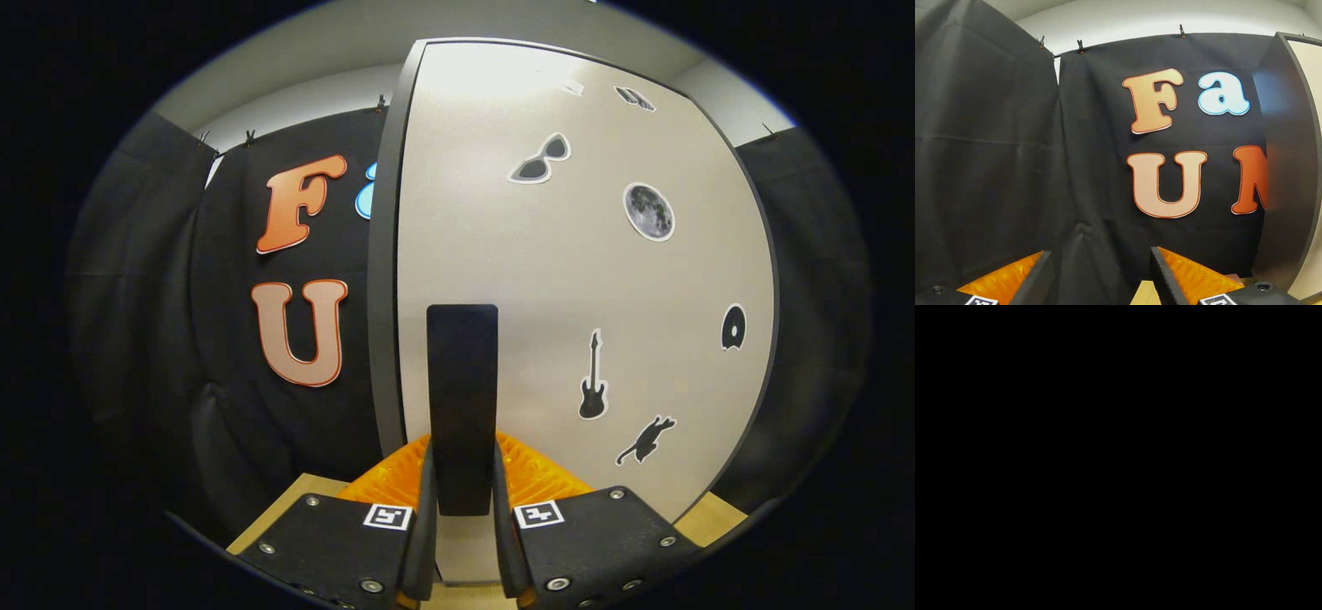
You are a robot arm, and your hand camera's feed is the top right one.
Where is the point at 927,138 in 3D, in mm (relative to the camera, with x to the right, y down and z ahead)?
(-411, -38, 312)

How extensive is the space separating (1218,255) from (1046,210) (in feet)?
2.449

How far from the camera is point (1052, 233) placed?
2.207ft

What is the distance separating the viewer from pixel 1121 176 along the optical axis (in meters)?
0.899

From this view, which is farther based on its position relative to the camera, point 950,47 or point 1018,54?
point 1018,54

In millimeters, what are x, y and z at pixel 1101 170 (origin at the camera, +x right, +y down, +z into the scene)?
(-74, 88, 913)

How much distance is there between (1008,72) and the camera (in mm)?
611

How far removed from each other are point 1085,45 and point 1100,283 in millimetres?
1391

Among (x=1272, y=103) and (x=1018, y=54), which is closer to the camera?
(x=1272, y=103)

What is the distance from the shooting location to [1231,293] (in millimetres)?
67

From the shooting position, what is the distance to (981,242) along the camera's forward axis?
1.301ft

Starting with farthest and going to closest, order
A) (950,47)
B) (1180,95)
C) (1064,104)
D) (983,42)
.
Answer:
(1064,104), (1180,95), (983,42), (950,47)

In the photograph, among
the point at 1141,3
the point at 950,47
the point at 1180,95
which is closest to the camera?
the point at 950,47

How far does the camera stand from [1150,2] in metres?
1.175

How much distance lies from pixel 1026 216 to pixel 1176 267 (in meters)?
0.588

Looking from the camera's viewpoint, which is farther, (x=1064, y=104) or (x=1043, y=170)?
(x=1064, y=104)

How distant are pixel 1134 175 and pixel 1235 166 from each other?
42.2 cm

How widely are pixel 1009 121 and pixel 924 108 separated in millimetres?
304

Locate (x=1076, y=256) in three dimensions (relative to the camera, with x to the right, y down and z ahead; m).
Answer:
(-0.162, 0.484, 0.740)

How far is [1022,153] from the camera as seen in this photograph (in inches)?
24.75

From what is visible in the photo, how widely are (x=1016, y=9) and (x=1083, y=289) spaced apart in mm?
2463

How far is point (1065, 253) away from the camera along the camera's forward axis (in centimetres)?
71.1

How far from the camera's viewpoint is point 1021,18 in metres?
1.517
